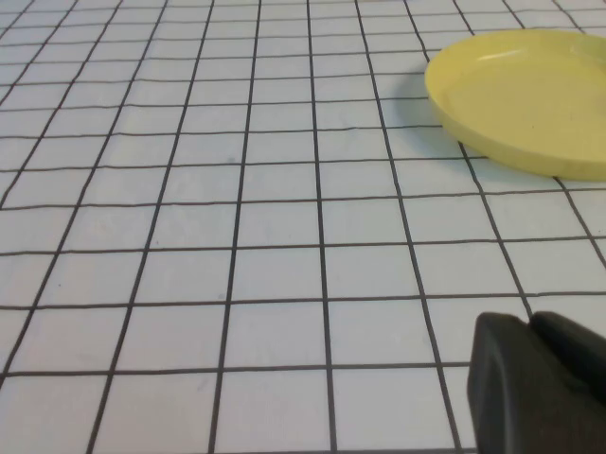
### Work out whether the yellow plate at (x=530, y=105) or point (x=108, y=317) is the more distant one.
the yellow plate at (x=530, y=105)

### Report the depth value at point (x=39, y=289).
0.299 metres

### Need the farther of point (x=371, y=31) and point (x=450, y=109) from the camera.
point (x=371, y=31)

